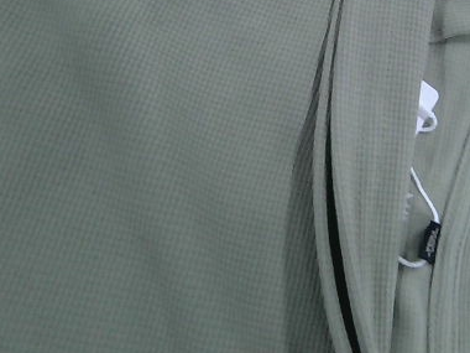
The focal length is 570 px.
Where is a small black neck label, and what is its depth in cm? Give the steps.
Position in the image: (428, 249)
Edges: (426, 260), (433, 221)
Size in pixels = sqrt((433 - 426)^2 + (260 - 221)^2) = 40 px
Actual size: about 1.4 cm
Depth = focal length * actual size / size in pixels = 570 * 1.4 / 40 = 19.9 cm
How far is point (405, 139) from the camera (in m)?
0.216
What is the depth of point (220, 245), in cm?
19.6
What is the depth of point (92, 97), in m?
0.198
